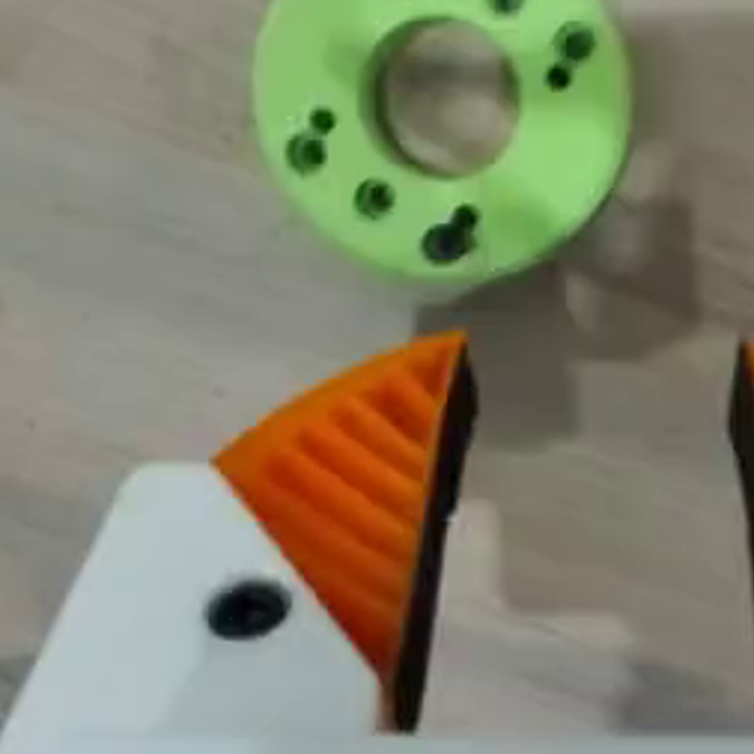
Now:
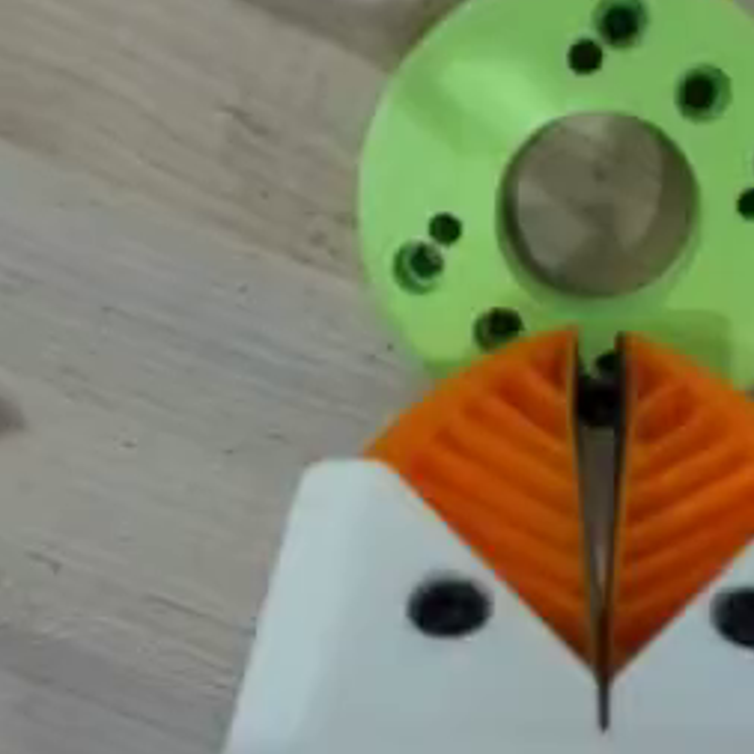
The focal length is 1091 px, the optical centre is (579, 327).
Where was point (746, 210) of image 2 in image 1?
[554, 82]
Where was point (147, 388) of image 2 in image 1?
[96, 269]
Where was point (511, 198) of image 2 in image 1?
[374, 96]
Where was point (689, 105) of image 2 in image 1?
[501, 8]
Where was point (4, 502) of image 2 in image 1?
out of view
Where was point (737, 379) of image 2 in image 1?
[555, 225]
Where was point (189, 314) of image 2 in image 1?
[127, 206]
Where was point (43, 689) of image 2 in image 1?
[23, 528]
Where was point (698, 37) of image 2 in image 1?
out of view
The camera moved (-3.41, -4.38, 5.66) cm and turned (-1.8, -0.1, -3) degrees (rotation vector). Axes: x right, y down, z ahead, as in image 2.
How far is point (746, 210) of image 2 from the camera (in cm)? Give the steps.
Same point in image 1: (554, 82)
Lens distortion: small
Without the rotation = (554, 82) rotated by (1.8, 0.1, 3) degrees = (570, 45)
Disparity in x = 570 - 746 = -176 px
Pixels from centre = 570 - 579 = -9 px
Depth = (focal length * move right - pixels from centre * move ahead) / disparity = (1091 * (-3.41) - (-9) * 5.66) / (-176) = (-3720.31 - (-50.94)) / (-176) = -3669.37 / (-176) = 20.8 cm
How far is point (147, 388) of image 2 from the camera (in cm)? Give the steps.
Same point in image 1: (96, 269)
Lens distortion: small
Without the rotation = (96, 269) rotated by (1.8, 0.1, 3) degrees = (102, 209)
Disparity in y = 209 - 388 = -179 px
Pixels from centre = 209 - 327 = -118 px
Depth = (focal length * move down - pixels from centre * move ahead) / disparity = (1091 * (-4.38) - (-118) * 5.66) / (-179) = (-4778.58 - (-667.88)) / (-179) = -4110.7 / (-179) = 23.0 cm
